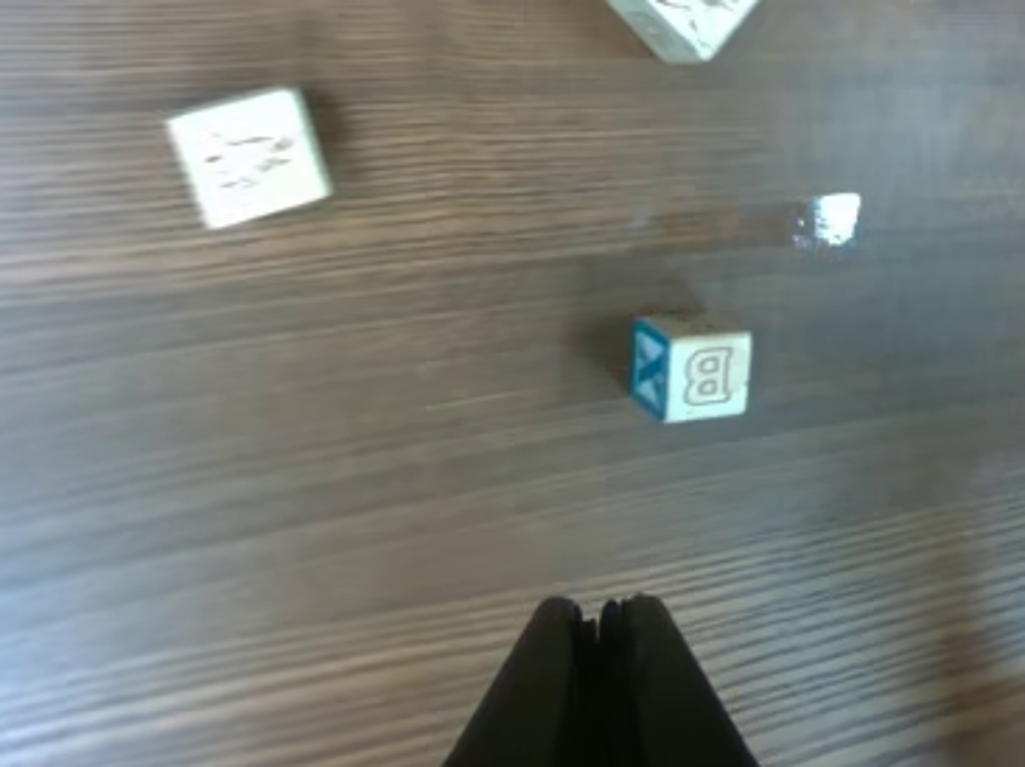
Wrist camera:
If the pale wooden cube at column 690, row 348 started tipping sideways toward the cream cube at column 247, row 146, which side of the pale wooden cube at column 690, row 348, right or left as the camera sees it, would need a brace?
a: left b: right
a
If a detector's box slid from the cream cube at column 247, row 146 onto the pale wooden cube at column 690, row 348 by mistake, did it slide left or right?
a: right b: left
a
